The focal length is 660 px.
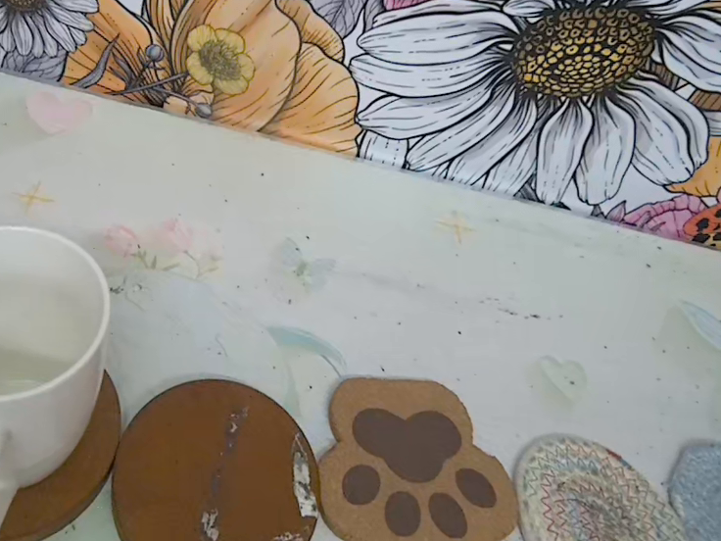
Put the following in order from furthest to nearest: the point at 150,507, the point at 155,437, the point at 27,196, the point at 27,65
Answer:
the point at 27,65 → the point at 27,196 → the point at 155,437 → the point at 150,507

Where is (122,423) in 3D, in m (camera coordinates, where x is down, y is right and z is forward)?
(0.078, -0.133, 0.357)

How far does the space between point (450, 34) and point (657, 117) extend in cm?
19.4

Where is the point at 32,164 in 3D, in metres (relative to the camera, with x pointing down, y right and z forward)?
(-0.073, -0.241, 0.452)

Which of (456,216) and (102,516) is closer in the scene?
(102,516)

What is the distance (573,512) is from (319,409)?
15.6 centimetres

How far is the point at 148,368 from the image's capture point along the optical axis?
383 mm

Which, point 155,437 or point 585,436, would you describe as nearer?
point 155,437

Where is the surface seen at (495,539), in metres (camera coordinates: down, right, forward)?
(0.136, 0.069, 0.384)

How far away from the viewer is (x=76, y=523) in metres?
0.317

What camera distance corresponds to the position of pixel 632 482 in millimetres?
442

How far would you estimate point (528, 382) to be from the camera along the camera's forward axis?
0.474 meters

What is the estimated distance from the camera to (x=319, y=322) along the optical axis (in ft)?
1.466

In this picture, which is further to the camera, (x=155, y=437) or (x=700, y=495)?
(x=700, y=495)

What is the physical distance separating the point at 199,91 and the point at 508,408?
1.125 ft

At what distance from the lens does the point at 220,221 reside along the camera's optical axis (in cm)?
47.6

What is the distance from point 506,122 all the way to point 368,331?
23.5 cm

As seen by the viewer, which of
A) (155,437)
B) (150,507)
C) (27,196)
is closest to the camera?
(150,507)

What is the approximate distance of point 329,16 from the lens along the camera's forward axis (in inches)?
20.06

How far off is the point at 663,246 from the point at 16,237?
54.7 centimetres

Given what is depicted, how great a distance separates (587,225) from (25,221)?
1.522 ft

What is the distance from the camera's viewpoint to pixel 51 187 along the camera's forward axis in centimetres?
44.3

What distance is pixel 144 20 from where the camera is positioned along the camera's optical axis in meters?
0.507
